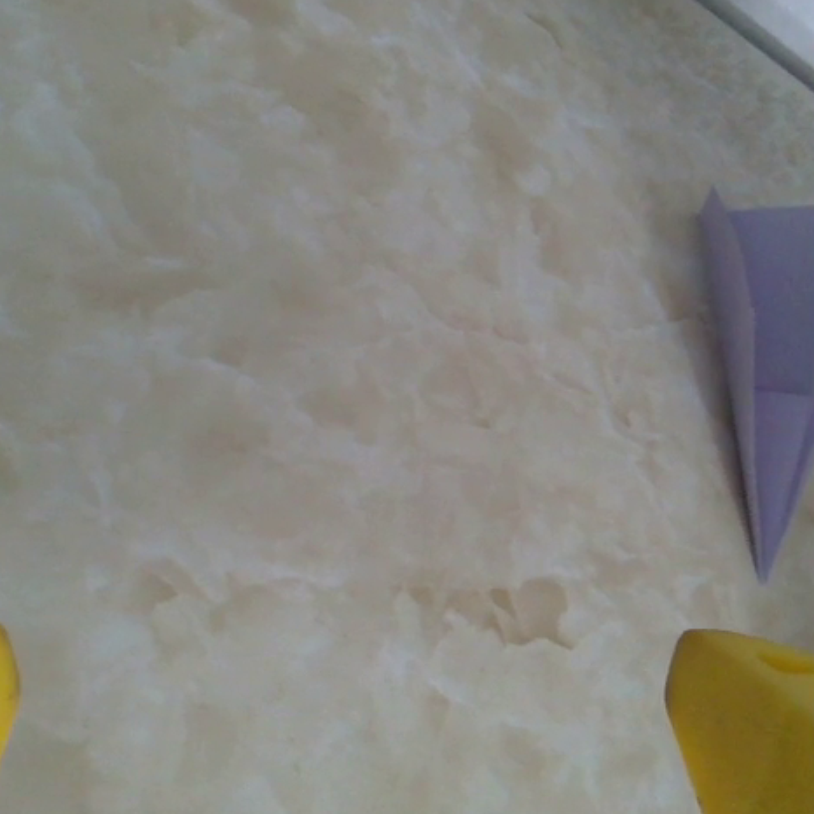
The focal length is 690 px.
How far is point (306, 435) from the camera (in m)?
0.245
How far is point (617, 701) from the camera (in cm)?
28.0
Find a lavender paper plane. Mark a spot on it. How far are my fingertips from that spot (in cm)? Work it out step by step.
Where the fingertips would meet: at (342, 661), depth ≈ 9.4 cm
Lavender paper plane: at (772, 257), depth ≈ 37.2 cm
Ahead = object depth - fingertip depth = 37.2 - 9.4 = 27.8 cm
Right of the fingertips ≈ 23.8 cm
Down from the fingertips ≈ -11.8 cm
Distance = sqrt(ahead^2 + right^2 + down^2) = sqrt(27.8^2 + 23.8^2 + (-11.8)^2) = 38.5 cm
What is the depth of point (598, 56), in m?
0.392
